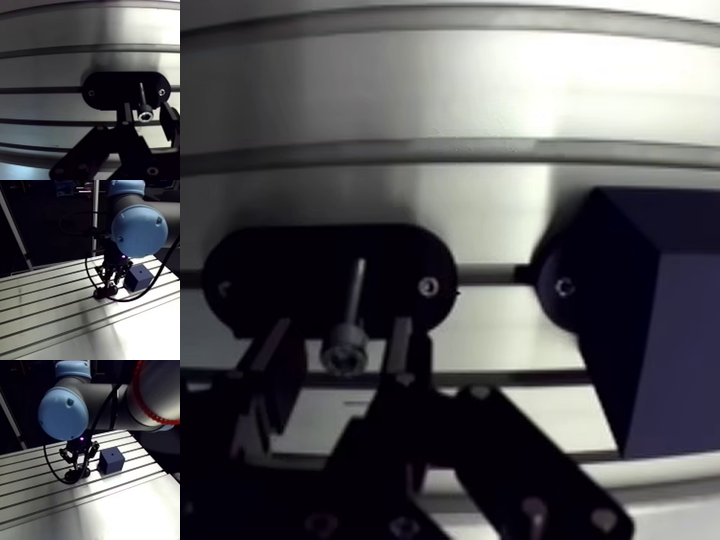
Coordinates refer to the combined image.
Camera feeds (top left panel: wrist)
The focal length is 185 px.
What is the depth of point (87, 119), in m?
0.239
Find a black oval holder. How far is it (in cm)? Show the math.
Location: (108, 91)
Opposite edges: (81, 91), (171, 90)
Apparent span = √((171 - 81)² + (91 - 90)²) = 90 px
Actual span ≈ 10.6 cm
Depth = focal length × actual span / apparent span = 185 × 10.6 / 90 = 21.8 cm
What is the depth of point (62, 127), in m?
0.244
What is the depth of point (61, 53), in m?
0.204
